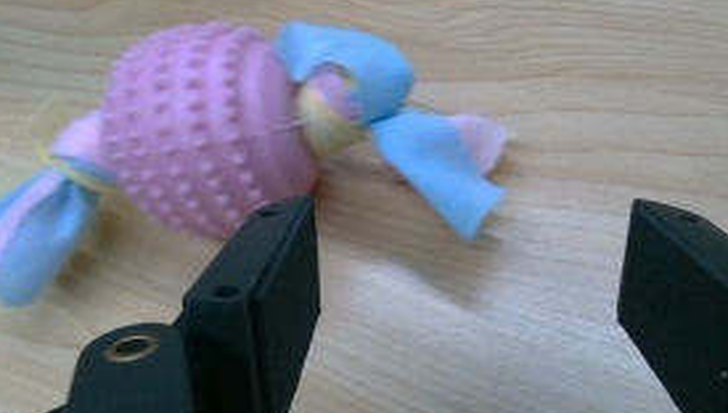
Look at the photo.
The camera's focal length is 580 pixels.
Q: Checking: how far is the pink bumpy toy at 210,144 from my camera right now in cm?
A: In camera coordinates, the pink bumpy toy at 210,144 has a depth of 13.6 centimeters.
Q: For pixel 679,258 and pixel 536,11, whose distance to the camera is larger?
A: Between pixel 679,258 and pixel 536,11, the one lying at greater depth is pixel 536,11.
Q: What depth does the camera see pixel 565,321 at in cm?
A: Pixel 565,321 appears at a camera distance of 14.3 centimeters.
Q: Of pixel 250,3 and pixel 324,234, which one is farther from the camera?
A: In this photo, of pixel 324,234 and pixel 250,3, the more distant one is pixel 250,3.
